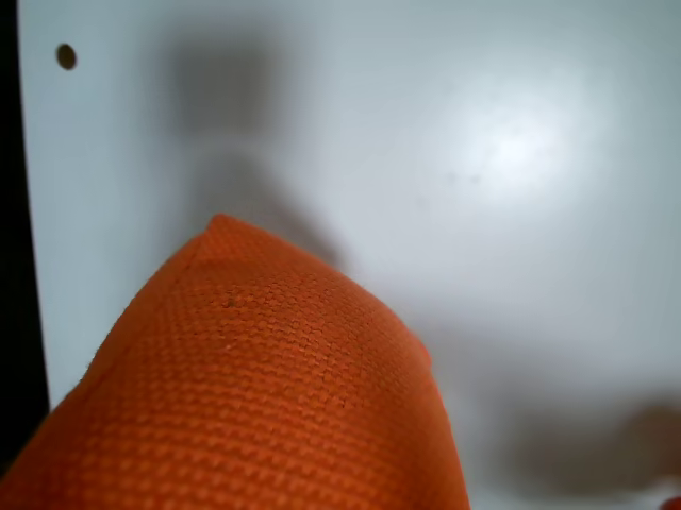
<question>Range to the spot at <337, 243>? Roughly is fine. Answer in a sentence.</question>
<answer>Relative to the camera, the spot at <337, 243> sits at a depth of 6 inches.</answer>
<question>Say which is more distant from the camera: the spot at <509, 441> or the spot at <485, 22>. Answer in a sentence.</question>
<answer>When the spot at <509, 441> and the spot at <485, 22> are compared by camera distance, the farther is the spot at <509, 441>.</answer>
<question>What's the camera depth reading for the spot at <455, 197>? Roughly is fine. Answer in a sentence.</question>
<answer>The distance between the camera and the spot at <455, 197> comes out to 6 inches.</answer>
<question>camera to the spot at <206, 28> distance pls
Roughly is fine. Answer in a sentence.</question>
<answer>The spot at <206, 28> has a depth from the camera of 5 inches.</answer>
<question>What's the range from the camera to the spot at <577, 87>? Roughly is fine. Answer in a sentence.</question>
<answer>The camera sees the spot at <577, 87> at a depth of 5 inches.</answer>
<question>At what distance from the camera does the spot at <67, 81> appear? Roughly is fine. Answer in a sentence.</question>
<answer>The distance between the camera and the spot at <67, 81> comes out to 5 inches.</answer>
